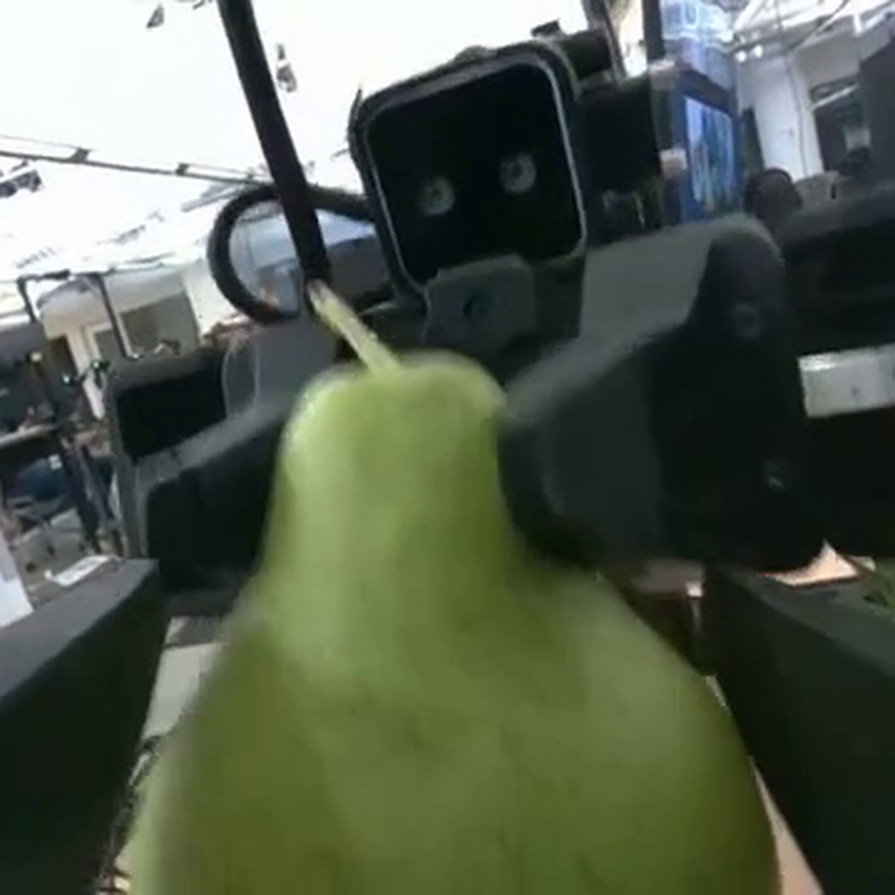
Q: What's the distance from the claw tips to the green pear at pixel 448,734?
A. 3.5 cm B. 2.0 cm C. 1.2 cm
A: A
